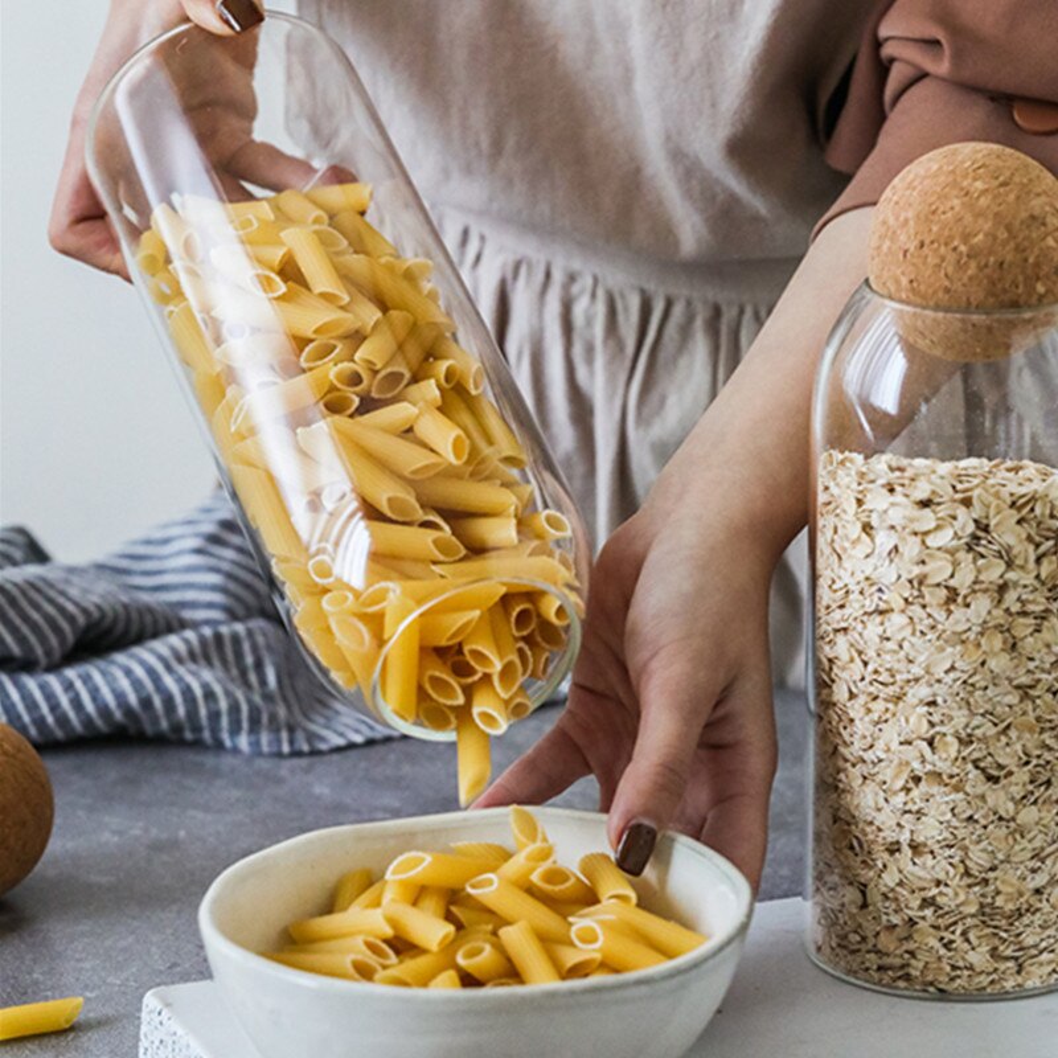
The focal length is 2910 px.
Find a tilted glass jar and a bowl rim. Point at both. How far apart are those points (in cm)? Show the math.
Tilted glass jar: at (341, 380), depth ~ 83.0 cm
Bowl rim: at (475, 996), depth ~ 74.4 cm
Offset across the image ~ 16.7 cm
Depth offset = 83.0 - 74.4 = 8.6 cm
Total distance = sqrt(offset across the image**2 + depth offset**2) = sqrt(16.7**2 + 8.6**2) = 18.8 cm
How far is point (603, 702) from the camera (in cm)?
97.4
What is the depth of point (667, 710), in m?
0.87
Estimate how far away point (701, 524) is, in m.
0.94
